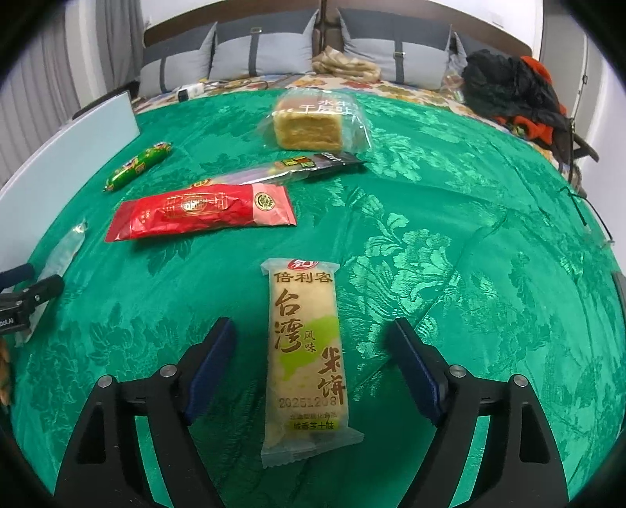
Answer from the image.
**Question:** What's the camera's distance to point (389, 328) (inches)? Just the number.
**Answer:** 4.4

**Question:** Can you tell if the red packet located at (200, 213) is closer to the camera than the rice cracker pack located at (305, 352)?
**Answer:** Nope.

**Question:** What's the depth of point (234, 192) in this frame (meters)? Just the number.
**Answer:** 0.149

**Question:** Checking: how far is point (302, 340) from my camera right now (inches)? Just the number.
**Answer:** 4.2

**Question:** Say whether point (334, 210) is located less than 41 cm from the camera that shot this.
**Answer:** Yep.

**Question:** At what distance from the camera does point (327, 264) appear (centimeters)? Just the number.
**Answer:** 14.2

